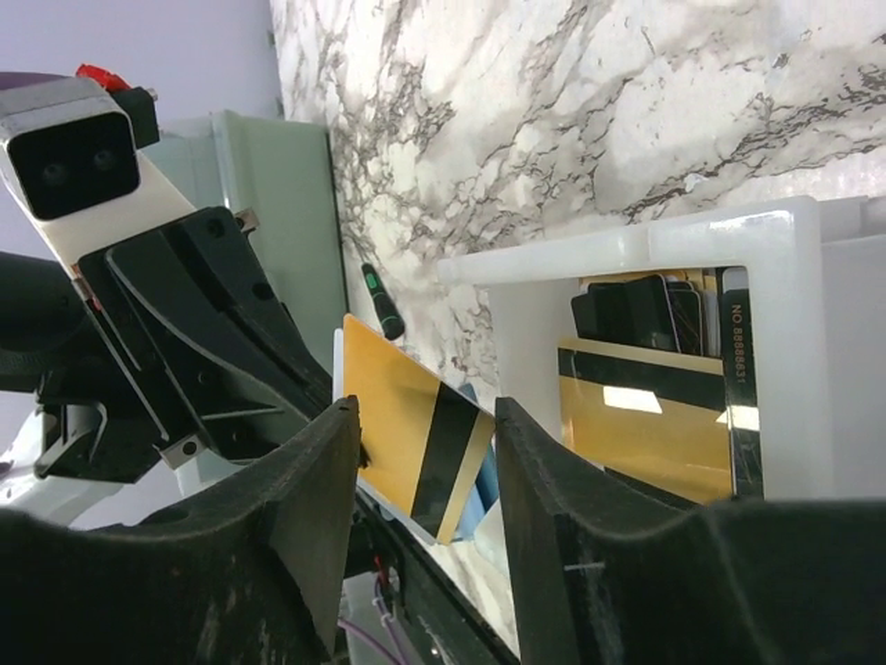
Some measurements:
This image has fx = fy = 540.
Input: Compute the distance along the gripper's forward axis from the finger tips to the small screwdriver at (x=392, y=324). Reply in plain English.
Output: 23.7 cm forward.
Input: Which way should I jog the tool to line it up with the small screwdriver at (x=392, y=324), left or right? Reply in plain English.
Output: Hmm, left.
